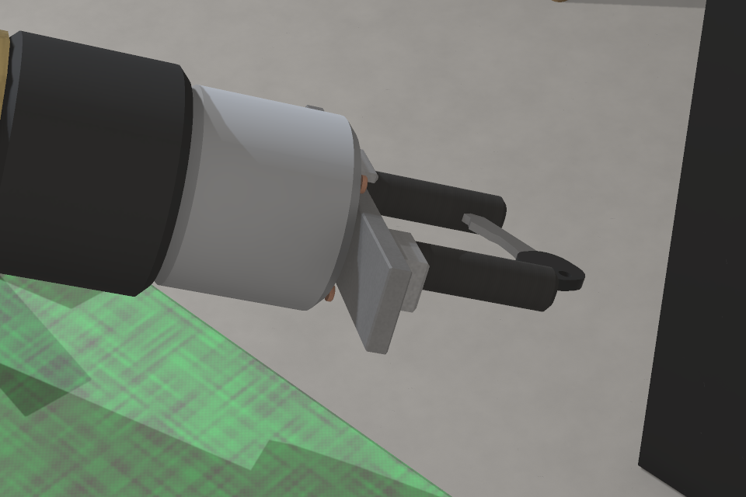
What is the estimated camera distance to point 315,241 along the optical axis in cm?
46.8

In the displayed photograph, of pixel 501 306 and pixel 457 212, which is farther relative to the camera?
pixel 501 306

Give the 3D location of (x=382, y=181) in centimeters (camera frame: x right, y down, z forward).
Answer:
(0.3, -2.0, 52.1)

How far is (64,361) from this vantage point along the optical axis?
2.200 ft

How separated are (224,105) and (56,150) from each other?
5.0 cm

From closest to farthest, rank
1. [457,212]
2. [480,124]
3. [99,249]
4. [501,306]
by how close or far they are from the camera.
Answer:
[99,249], [457,212], [501,306], [480,124]

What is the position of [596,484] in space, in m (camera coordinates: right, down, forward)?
(0.212, 0.224, 1.694)

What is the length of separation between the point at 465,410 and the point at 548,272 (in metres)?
1.29

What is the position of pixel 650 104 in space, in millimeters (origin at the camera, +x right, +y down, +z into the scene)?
(325, -169, 2095)

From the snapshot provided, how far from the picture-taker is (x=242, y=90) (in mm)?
2121

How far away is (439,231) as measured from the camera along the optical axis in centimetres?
194.5

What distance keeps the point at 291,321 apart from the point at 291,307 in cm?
136.5

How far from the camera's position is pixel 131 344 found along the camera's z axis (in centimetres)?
67.6

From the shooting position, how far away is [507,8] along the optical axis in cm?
223.1

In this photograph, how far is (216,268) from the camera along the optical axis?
46.8 cm

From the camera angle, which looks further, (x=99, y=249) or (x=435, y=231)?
(x=435, y=231)

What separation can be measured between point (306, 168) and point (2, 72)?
82 millimetres

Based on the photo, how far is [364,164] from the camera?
52.4cm

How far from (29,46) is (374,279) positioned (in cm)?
10.6

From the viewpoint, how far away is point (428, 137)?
2057 millimetres

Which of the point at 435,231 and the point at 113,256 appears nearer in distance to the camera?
the point at 113,256

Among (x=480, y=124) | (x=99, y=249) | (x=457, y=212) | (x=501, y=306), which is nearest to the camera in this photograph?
(x=99, y=249)

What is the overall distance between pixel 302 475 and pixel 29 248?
205 mm
